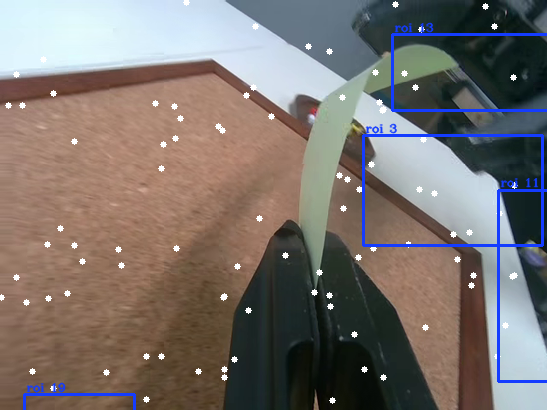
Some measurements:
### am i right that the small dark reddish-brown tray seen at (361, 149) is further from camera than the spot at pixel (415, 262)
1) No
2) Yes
2) Yes

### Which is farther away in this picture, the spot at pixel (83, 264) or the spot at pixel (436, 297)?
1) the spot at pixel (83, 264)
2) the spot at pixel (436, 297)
2) the spot at pixel (436, 297)

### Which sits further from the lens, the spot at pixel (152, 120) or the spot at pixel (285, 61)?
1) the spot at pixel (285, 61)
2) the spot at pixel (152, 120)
1) the spot at pixel (285, 61)

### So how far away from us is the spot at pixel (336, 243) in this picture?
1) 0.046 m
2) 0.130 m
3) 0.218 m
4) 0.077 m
4) 0.077 m

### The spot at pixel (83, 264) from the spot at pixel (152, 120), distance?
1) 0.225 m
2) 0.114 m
2) 0.114 m

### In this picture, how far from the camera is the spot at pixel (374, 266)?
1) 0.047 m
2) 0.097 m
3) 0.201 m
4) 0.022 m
3) 0.201 m

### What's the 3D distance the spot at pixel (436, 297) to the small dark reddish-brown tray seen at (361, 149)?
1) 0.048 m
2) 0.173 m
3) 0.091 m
2) 0.173 m

